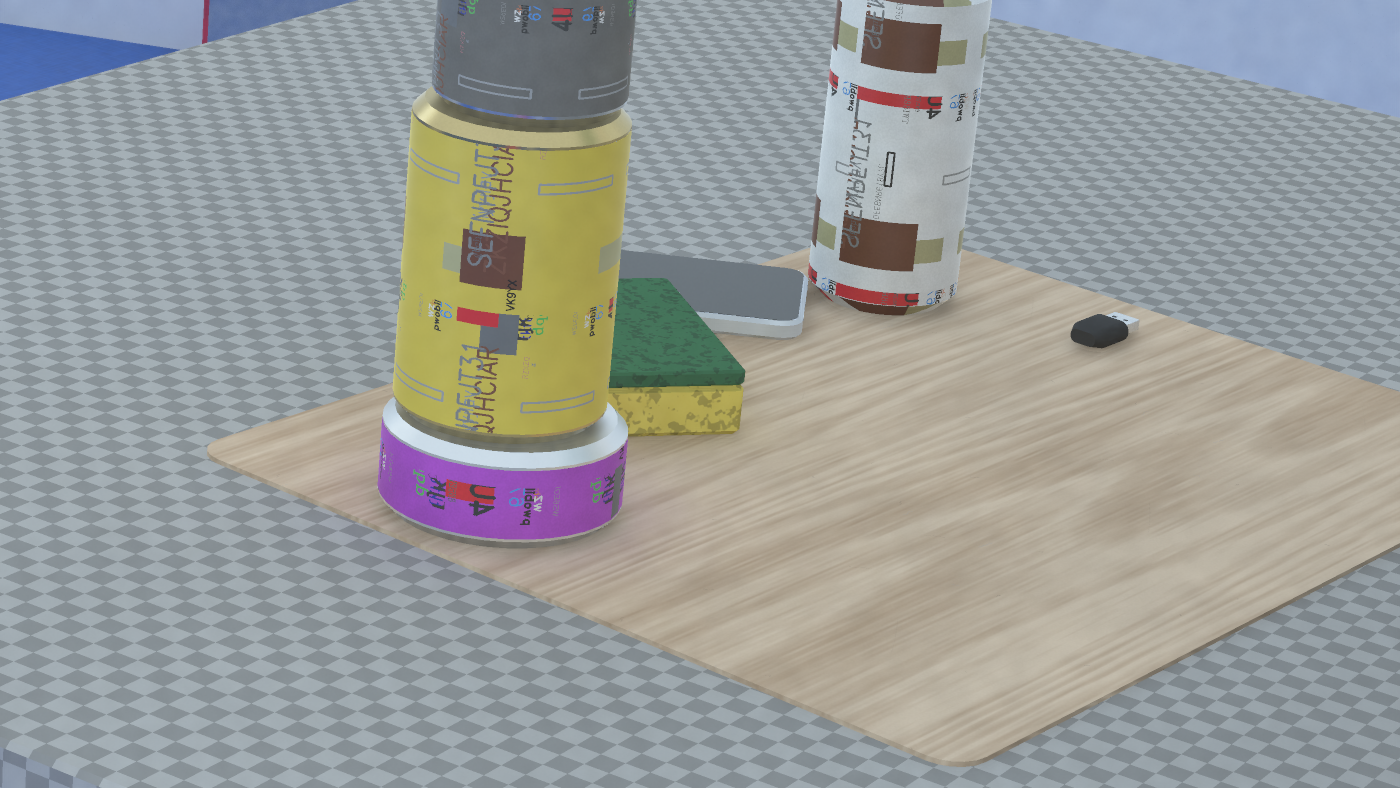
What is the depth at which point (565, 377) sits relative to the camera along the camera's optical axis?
1.305 metres

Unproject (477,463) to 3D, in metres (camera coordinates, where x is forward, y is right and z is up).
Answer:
(1.302, -0.075, -0.023)

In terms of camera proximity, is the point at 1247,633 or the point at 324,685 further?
the point at 1247,633

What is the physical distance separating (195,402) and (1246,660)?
0.398 metres

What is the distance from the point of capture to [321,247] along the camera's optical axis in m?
1.596

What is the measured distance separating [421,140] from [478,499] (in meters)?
0.122

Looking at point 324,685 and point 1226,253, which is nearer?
point 324,685

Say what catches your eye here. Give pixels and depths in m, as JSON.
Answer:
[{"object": "plug", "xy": [1103, 329], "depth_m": 1.559}]

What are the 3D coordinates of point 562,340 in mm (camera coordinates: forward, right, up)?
(1299, -46, 18)

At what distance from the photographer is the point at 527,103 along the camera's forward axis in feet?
4.166

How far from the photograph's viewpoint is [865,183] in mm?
1554

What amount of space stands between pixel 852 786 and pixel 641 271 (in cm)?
43.9

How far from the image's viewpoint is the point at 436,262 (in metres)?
1.293

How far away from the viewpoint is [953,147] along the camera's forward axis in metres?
1.553

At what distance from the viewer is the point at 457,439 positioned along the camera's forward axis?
1310mm

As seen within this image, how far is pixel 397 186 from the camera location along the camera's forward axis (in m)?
1.681

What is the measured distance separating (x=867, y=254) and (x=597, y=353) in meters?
0.272

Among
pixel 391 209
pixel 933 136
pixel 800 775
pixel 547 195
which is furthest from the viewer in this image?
pixel 391 209
